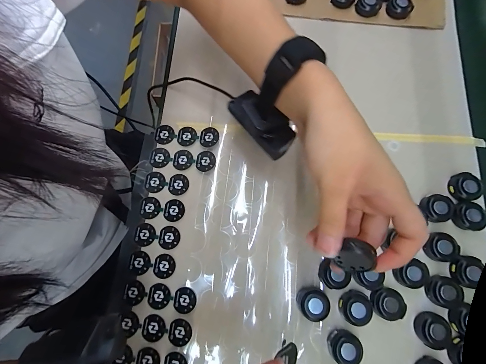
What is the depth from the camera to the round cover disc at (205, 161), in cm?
27.7
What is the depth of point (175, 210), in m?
0.265
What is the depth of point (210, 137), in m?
0.282
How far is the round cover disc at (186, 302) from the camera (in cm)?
24.3
